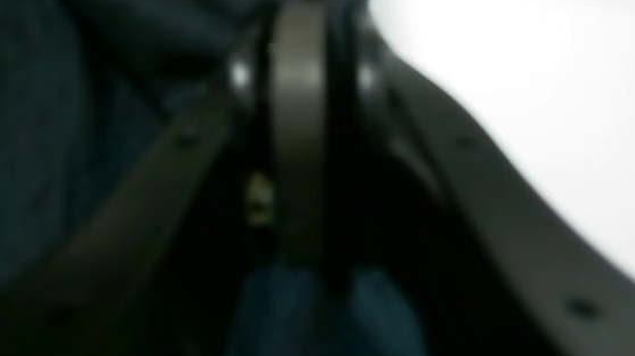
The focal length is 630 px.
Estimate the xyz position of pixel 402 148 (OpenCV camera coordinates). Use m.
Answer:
(0.012, -0.004, 0.087)

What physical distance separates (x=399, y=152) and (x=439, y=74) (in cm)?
8.0

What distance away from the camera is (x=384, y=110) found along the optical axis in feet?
0.305

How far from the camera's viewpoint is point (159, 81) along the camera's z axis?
0.135 meters

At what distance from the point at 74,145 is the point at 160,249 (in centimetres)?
7.6

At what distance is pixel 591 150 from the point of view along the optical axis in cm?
17.2

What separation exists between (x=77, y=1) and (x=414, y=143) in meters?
0.086

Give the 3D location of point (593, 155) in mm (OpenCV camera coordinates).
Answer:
(76, -7, 172)

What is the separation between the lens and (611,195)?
0.173 metres

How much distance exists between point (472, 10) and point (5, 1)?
11.3cm

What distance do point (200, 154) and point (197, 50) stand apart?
0.053m

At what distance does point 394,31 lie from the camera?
0.158 metres

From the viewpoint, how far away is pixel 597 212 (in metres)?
0.172

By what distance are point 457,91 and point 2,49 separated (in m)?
0.108

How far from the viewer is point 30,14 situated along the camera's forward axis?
0.436 feet

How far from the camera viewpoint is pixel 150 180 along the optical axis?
3.15 inches

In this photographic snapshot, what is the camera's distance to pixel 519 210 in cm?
7.2

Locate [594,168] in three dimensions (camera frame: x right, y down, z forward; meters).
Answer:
(0.076, -0.003, 0.172)
